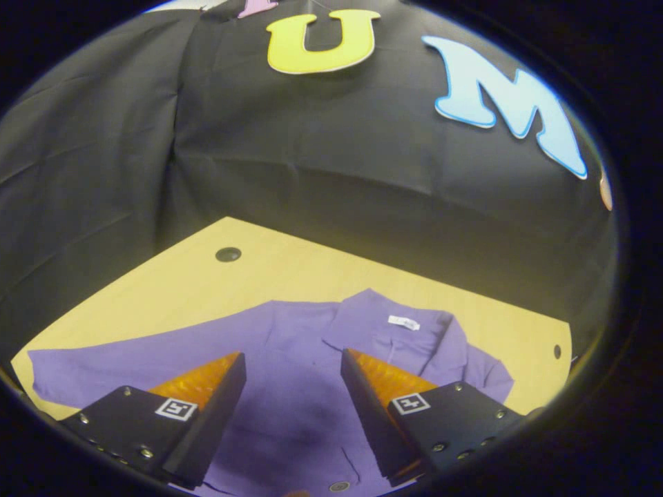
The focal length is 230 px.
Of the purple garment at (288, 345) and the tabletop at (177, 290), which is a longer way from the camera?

Farther: the tabletop

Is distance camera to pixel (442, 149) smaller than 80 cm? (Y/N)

Y

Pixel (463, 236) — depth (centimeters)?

Around 37.7 cm.

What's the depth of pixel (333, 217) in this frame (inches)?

18.9 in, roughly.

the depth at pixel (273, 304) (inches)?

About 12.2 in.

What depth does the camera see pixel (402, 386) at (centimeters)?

The depth is 9.1 cm.

